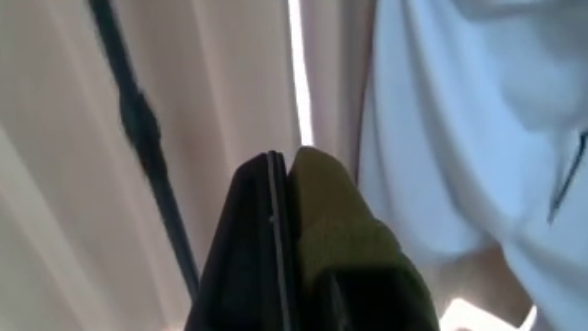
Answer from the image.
1. From the camera, how far is point x=183, y=105? Reply in plain English.
77.8cm, roughly.
2. Give me the depth of point x=509, y=163. Reply in plain English.
Somewhere near 63.6cm.
3. Compute the depth of point x=535, y=83 in camera coordinates. Reply in plain English.
Looks like 59.3cm.
4. What's the depth to point x=587, y=292? Reply in plain English.
About 62.6cm.
5. Point x=153, y=95: more than 100cm from the lens or not? Return a boolean.
False
6. What's the distance to point x=14, y=52 from the camera position? Reply in plain English.
Roughly 65.7cm.
7. What's the camera's distance to point x=217, y=45? Reply in plain English.
It's roughly 72.8cm from the lens.
